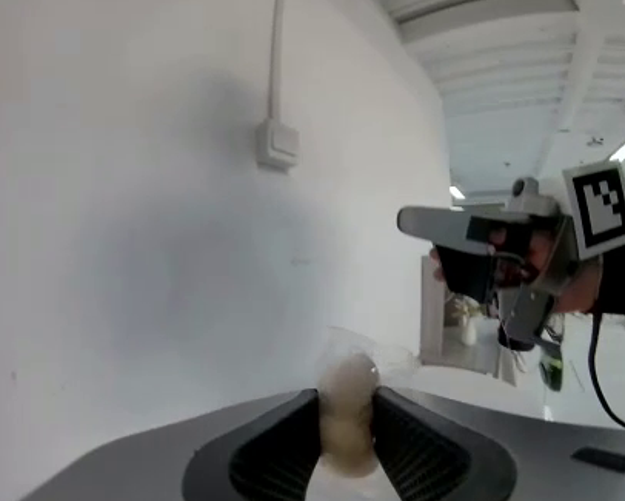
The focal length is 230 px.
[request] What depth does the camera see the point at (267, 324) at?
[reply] Roughly 50.6 cm.
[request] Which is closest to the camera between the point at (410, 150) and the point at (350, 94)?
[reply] The point at (350, 94).
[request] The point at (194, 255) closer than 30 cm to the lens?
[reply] No.
